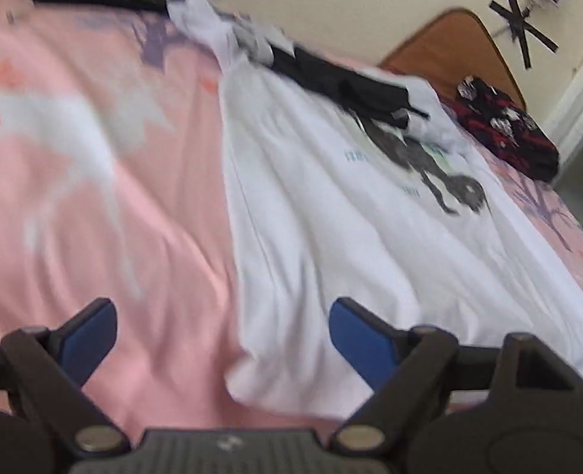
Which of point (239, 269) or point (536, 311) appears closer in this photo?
point (239, 269)

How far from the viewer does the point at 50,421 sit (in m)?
0.060

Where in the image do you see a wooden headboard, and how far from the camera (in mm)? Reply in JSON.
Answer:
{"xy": [451, 44], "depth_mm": 758}

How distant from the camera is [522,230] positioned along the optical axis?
0.485 metres

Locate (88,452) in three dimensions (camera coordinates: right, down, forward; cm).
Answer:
(-2.9, 3.3, 5.5)

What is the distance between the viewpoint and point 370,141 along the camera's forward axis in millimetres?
454

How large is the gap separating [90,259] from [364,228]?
0.186 m

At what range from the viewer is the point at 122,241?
0.683ft

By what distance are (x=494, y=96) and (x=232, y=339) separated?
763 millimetres

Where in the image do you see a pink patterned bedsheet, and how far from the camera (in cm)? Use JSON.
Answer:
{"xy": [29, 210], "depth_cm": 18.7}

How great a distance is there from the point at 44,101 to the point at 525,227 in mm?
514

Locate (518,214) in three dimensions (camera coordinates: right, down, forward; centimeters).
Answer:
(28.2, -2.2, 49.5)

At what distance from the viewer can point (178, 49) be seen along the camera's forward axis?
16.45 inches

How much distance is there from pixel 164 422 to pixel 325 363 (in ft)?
0.306

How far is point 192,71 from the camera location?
38.6 centimetres

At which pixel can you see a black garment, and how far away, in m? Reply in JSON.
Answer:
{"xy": [344, 85], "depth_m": 0.492}

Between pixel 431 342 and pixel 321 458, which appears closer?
pixel 321 458

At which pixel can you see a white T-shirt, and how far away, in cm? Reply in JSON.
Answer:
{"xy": [368, 222], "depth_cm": 31.2}

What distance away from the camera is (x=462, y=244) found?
363mm

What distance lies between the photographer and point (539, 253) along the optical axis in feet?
1.531

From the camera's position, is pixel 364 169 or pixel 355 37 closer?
pixel 364 169
